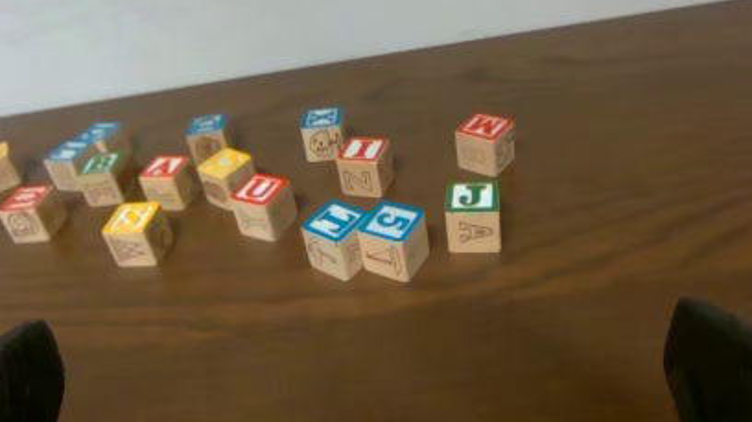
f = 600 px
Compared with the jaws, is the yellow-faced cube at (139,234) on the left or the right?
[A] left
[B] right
A
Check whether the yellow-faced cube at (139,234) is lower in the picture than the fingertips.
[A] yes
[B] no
B
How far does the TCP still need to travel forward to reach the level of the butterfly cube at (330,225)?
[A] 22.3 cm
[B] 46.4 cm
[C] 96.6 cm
A
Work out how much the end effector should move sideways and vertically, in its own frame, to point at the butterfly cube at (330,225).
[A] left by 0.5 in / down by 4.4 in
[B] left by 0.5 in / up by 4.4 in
A
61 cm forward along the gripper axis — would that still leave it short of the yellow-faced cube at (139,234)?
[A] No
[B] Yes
A
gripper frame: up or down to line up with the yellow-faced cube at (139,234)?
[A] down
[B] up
A
